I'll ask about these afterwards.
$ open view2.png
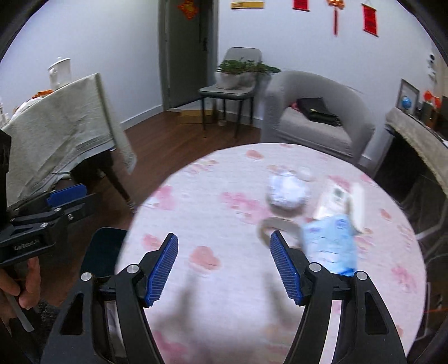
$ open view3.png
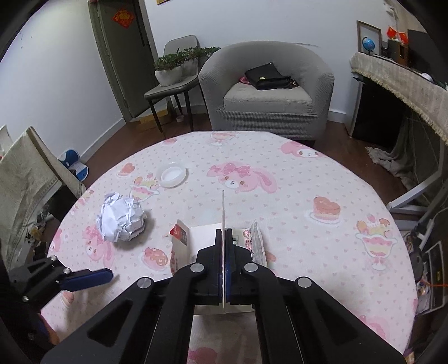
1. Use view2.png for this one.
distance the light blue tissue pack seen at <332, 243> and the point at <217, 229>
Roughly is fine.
13 centimeters
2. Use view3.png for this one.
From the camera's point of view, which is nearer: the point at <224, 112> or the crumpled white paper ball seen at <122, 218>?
the crumpled white paper ball seen at <122, 218>
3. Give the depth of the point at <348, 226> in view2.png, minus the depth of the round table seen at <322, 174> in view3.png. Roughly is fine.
-4 centimeters
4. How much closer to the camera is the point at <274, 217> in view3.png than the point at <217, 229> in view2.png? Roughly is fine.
4 centimeters
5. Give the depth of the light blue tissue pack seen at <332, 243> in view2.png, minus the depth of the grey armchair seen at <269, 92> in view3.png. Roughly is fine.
-68 centimeters
